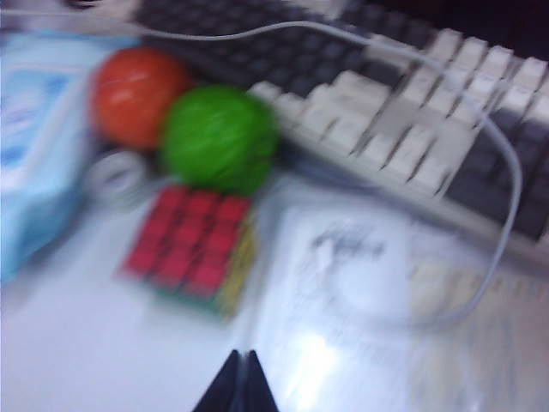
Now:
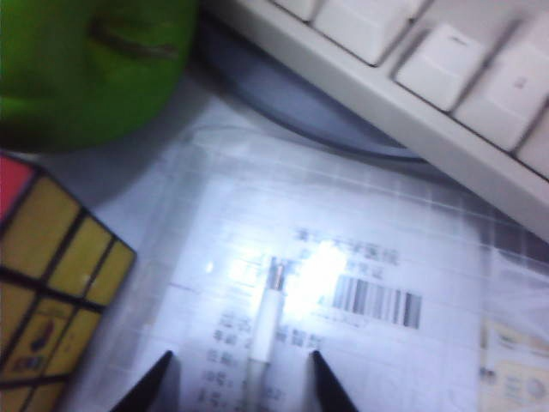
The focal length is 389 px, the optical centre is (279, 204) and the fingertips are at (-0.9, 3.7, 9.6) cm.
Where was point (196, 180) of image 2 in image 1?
[279, 214]
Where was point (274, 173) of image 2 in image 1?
[315, 207]
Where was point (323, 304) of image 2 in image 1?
[345, 249]
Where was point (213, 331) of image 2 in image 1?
[298, 265]
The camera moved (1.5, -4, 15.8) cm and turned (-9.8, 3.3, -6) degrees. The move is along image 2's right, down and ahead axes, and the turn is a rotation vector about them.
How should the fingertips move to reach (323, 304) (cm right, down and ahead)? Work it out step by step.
In image 1: (345, 249)
Lens distortion: small
Corrected for the turn = (345, 249) rotated by (9.8, -3.3, 6) degrees = (320, 188)
Parallax in y = 188 - 304 = -116 px
Pixels from centre = 188 - 204 = -16 px
Depth = (focal length · move down - pixels from centre · move ahead) / parallax = (389 · (-4) - (-16) · 15.8) / (-116) = (-1556 - (-252.8)) / (-116) = -1303.2 / (-116) = 11.2 cm
Right of the camera = (x - centre x) · depth / focal length = (323 - 279) · 11.2 / 389 = 1.3 cm
Down from the camera = (y - centre y) · depth / focal length = (304 - 204) · 11.2 / 389 = 2.9 cm
From the fingertips = (right, down, depth) - fingertips = (1.3, 2.9, 11.2) - (-0.9, 3.7, 9.6) = (2.2, -0.8, 1.6) cm
Between the fingers? no
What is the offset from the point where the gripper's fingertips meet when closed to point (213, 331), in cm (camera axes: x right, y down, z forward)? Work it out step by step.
In image 1: (298, 265)
Lens distortion: small
Corrected for the turn = (298, 265) rotated by (9.8, -3.3, 6) degrees = (273, 199)
Parallax in y = 199 - 331 = -132 px
Pixels from centre = 199 - 204 = -5 px
Depth = (focal length · move down - pixels from centre · move ahead) / parallax = (389 · (-4) - (-5) · 15.8) / (-132) = (-1556 - (-79)) / (-132) = -1477 / (-132) = 11.2 cm
Right of the camera = (x - centre x) · depth / focal length = (213 - 279) · 11.2 / 389 = -1.9 cm
Down from the camera = (y - centre y) · depth / focal length = (331 - 204) · 11.2 / 389 = 3.7 cm
From the fingertips = (right, down, depth) - fingertips = (-1.9, 3.7, 11.2) - (-0.9, 3.7, 9.6) = (-1.0, 0.0, 1.6) cm
Between the fingers? maybe
